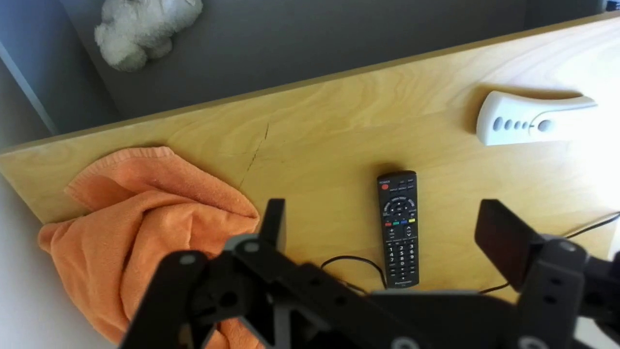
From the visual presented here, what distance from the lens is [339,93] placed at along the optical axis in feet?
1.328

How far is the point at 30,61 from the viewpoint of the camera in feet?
1.548

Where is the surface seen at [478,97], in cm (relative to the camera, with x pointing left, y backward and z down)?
(-19.2, -41.2, -9.1)

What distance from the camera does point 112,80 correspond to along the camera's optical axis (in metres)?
0.622

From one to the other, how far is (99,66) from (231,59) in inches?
8.87

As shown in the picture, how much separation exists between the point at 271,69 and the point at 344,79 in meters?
0.261

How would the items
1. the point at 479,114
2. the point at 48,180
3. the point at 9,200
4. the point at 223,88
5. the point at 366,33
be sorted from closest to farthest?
1. the point at 479,114
2. the point at 48,180
3. the point at 9,200
4. the point at 366,33
5. the point at 223,88

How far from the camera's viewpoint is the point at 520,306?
0.078 meters

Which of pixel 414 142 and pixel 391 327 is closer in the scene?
pixel 391 327

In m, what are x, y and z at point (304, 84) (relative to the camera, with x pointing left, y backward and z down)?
(0.008, -0.405, -0.105)

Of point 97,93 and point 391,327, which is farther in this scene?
point 97,93

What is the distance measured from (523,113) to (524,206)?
0.174 metres

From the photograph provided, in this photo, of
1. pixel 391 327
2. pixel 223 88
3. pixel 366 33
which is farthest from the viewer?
pixel 223 88

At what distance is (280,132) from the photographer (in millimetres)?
428

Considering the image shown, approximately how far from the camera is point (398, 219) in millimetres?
475

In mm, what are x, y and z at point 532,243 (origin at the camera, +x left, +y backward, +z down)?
(-76, -124, 23)

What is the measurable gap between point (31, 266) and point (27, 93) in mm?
243

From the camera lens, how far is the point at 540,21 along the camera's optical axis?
53.9 cm

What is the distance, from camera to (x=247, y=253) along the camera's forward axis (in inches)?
4.36

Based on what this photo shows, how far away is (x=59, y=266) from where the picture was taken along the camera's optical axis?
0.461 meters

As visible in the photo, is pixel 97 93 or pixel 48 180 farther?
pixel 97 93

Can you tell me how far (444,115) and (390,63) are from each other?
9.2cm

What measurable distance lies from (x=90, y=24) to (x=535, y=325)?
2.285 feet
